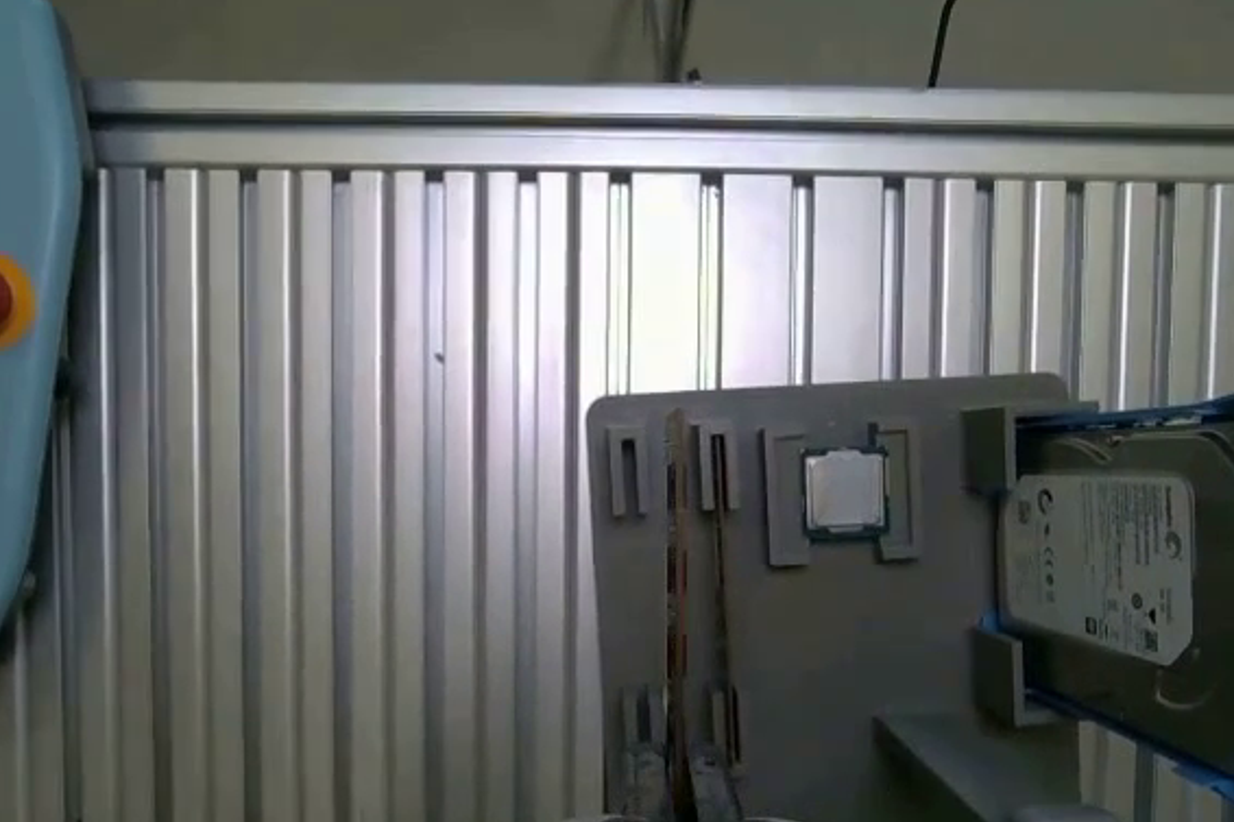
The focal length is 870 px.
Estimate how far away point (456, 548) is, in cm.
37.0
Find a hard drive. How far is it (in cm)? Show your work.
Location: (1150, 544)
Endpoints: (1153, 413), (1153, 742)
Span in the image = 742 - 413 = 329 px
Actual span ≈ 10.4 cm
Depth = focal length · actual span / span in the image = 870 · 10.4 / 329 = 27.5 cm
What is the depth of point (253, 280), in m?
0.37
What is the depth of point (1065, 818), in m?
0.24
